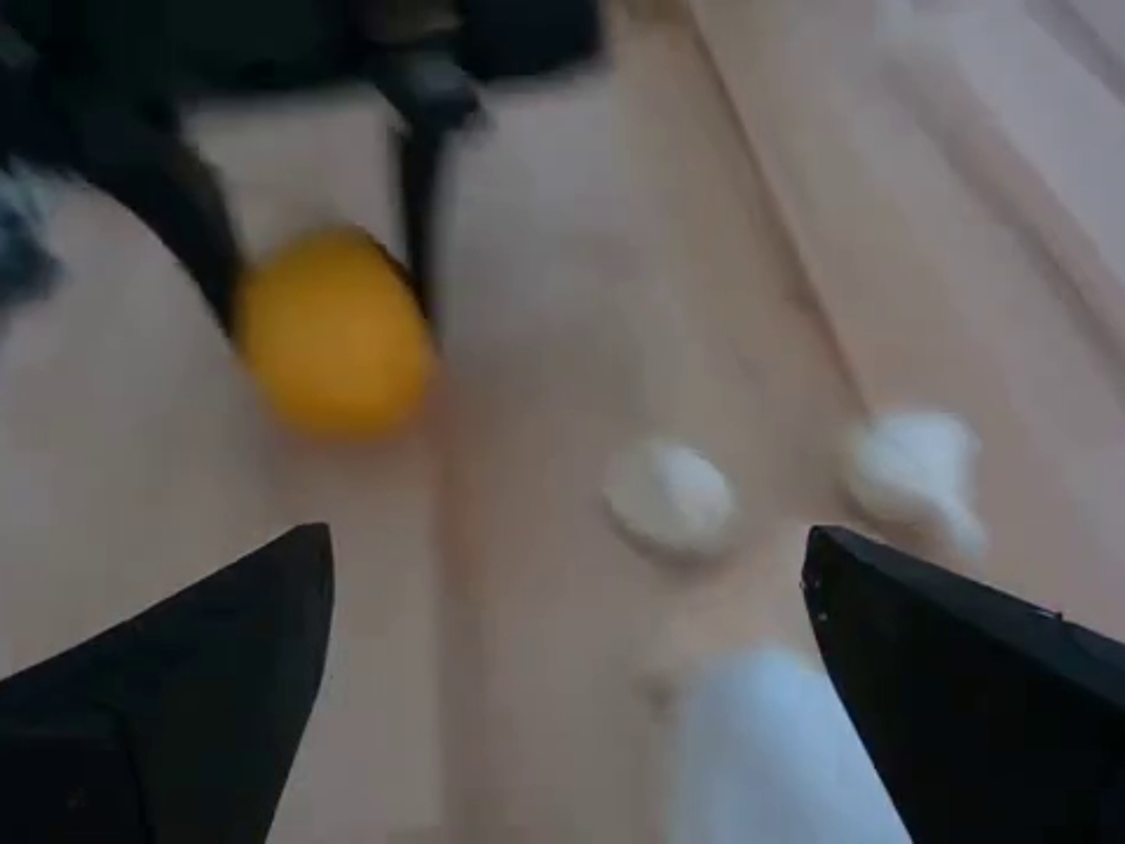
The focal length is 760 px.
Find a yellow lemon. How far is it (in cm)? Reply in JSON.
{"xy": [336, 341], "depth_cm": 22.0}
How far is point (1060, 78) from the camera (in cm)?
29.7
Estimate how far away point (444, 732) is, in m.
0.20
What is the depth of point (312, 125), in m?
0.37
